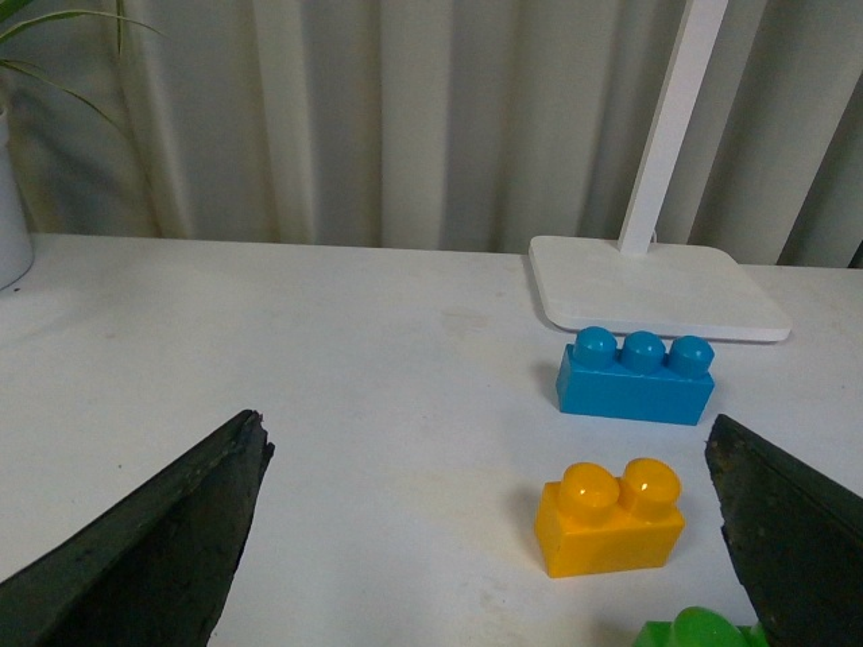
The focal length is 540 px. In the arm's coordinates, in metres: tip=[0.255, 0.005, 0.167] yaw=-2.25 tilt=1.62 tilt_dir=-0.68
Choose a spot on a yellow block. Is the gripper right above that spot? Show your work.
Yellow block: pixel (610, 515)
Going straight down, the gripper lands: below the image
Gap right in the image ≈ 0.078 m
Gap up in the image ≈ 0.101 m
Image right, in the arm's axes = (cos(yaw), sin(yaw)) = (cos(-2.25), sin(-2.25)) = (-0.628, -0.778)
Image up, in the arm's axes = (-sin(yaw), cos(yaw)) = (0.778, -0.628)
Move = gap right × image right + gap up × image up = 0.078 × (-0.628, -0.778) + 0.101 × (0.778, -0.628) = (0.030, -0.124) m
New position = tip + move = (0.255, 0.005) + (0.030, -0.124) = (0.285, -0.119) m
Distance to move = √(0.030² + (-0.124)²) = 0.128 m
Lined up (within 0.02 m)? 0.128 ≥ 0.02, so no
